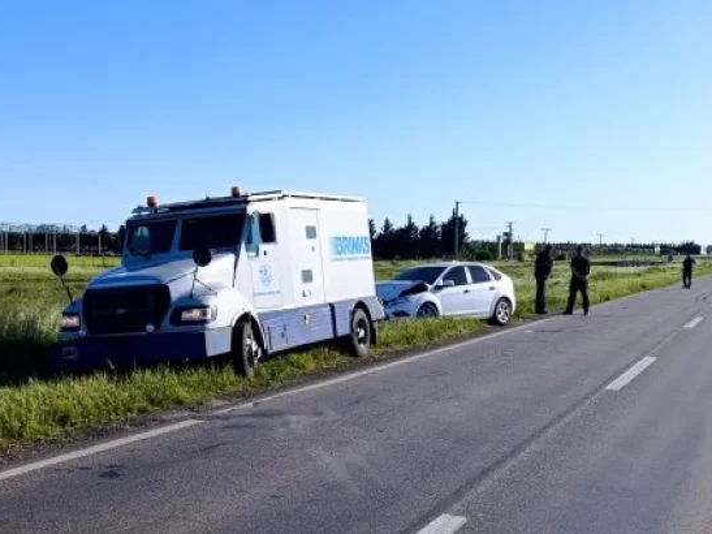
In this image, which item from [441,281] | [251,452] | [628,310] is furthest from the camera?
[628,310]

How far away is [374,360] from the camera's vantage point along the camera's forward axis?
13.3m

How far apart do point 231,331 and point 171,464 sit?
3.70 meters

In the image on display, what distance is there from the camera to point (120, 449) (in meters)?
7.19

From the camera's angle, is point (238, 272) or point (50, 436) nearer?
point (50, 436)

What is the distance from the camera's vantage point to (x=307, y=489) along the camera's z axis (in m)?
6.01

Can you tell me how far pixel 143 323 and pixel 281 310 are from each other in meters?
2.07

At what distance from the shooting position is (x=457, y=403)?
31.0 ft

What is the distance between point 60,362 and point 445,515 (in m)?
6.15

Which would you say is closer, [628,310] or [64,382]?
[64,382]

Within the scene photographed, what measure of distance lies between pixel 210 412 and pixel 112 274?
2.66m

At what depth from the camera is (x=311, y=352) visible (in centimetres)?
1303

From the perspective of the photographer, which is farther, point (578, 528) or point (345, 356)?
point (345, 356)

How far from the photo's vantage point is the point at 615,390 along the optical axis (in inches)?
412

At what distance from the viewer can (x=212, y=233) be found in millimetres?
11387

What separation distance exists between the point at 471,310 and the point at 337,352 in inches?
273

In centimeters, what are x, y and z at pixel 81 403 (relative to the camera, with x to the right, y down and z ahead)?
(-269, 134, 849)

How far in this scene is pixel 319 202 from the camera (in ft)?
41.9

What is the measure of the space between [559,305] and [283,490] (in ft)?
74.7

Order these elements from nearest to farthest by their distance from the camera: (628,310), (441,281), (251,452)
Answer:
(251,452) → (441,281) → (628,310)

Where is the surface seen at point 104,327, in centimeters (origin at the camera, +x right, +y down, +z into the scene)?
(-296, 71, 1018)

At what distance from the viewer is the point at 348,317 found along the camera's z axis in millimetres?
13206

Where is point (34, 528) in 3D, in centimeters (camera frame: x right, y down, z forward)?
(-191, 155, 516)
